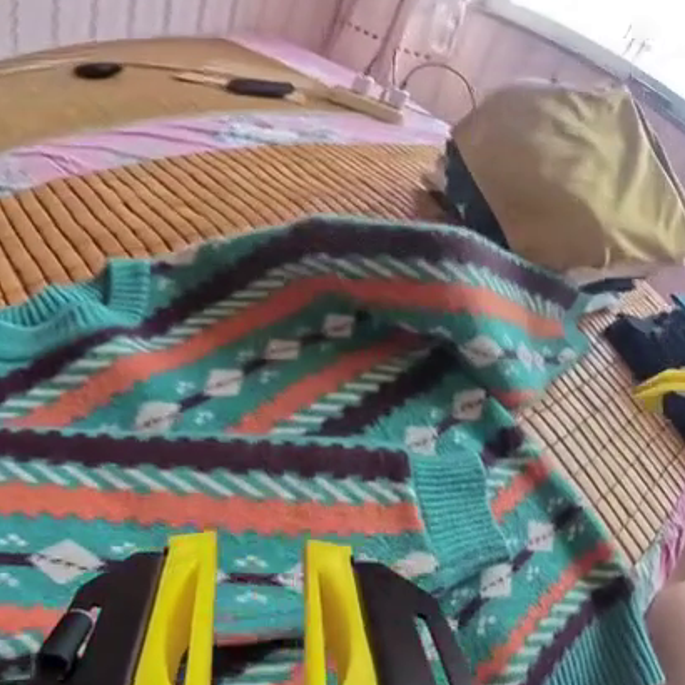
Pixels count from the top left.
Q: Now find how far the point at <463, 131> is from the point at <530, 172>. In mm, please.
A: 122 millimetres
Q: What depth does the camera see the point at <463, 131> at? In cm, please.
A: 70.0 centimetres
